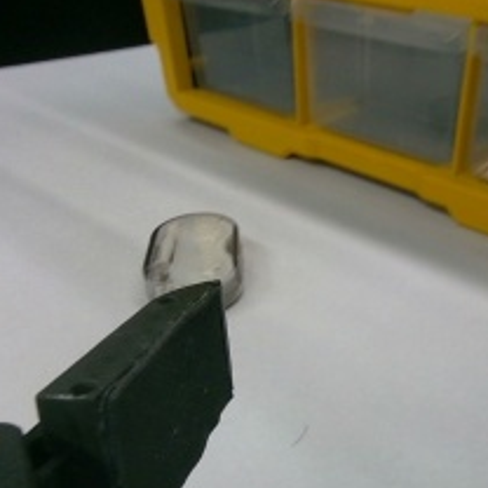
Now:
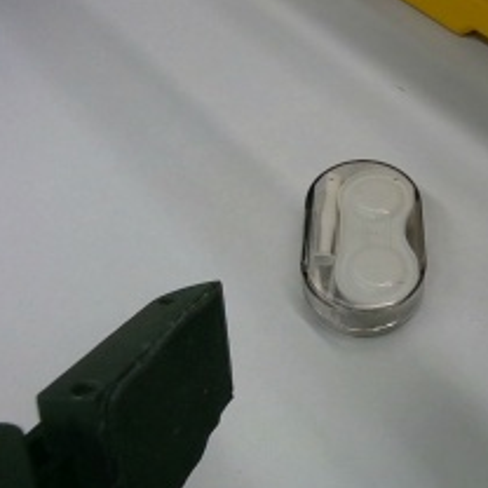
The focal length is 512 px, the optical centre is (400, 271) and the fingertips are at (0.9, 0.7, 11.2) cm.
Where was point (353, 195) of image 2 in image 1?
[187, 232]
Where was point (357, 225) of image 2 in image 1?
[190, 246]
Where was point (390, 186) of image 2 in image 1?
[215, 224]
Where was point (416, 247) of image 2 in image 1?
[232, 253]
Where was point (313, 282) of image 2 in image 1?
[153, 279]
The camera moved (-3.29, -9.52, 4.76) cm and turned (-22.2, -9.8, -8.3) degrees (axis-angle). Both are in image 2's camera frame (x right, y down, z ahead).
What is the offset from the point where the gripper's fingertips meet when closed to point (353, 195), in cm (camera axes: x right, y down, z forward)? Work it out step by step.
Match in image 1: (187, 232)
Lens distortion: small
Without the rotation = (187, 232) rotated by (22.2, 9.8, 8.3) degrees = (289, -4)
Shift in y = -4 − 195 = -199 px
Pixels from centre = -4 − 271 = -275 px
Depth = (focal length × move down − pixels from centre × move ahead) / shift = (512 × (-9.52) − (-275) × 4.76) / (-199) = (-4874.24 − (-1309)) / (-199) = -3565.24 / (-199) = 17.9 cm
Right of the camera = (x − centre x) × depth / focal length = (353 − 400) × 17.9 / 512 = -1.6 cm
Down from the camera = (y − centre y) × depth / focal length = (195 − 271) × 17.9 / 512 = -2.7 cm
From the fingertips = (right, down, depth) − fingertips = (-1.6, -2.7, 17.9) − (0.9, 0.7, 11.2) = (-2.5, -3.4, 6.7) cm
Between the fingers? no
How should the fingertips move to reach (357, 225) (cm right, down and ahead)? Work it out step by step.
Match in image 1: (190, 246)
Lens distortion: small
Without the rotation = (190, 246) rotated by (22.2, 9.8, 8.3) degrees = (291, 13)
Shift in y = 13 − 225 = -212 px
Pixels from centre = 13 − 271 = -258 px
Depth = (focal length × move down − pixels from centre × move ahead) / shift = (512 × (-9.52) − (-258) × 4.76) / (-212) = (-4874.24 − (-1228.08)) / (-212) = -3646.16 / (-212) = 17.2 cm
Right of the camera = (x − centre x) × depth / focal length = (357 − 400) × 17.2 / 512 = -1.4 cm
Down from the camera = (y − centre y) × depth / focal length = (225 − 271) × 17.2 / 512 = -1.5 cm
From the fingertips = (right, down, depth) − fingertips = (-1.4, -1.5, 17.2) − (0.9, 0.7, 11.2) = (-2.3, -2.2, 6.0) cm
Between the fingers? no
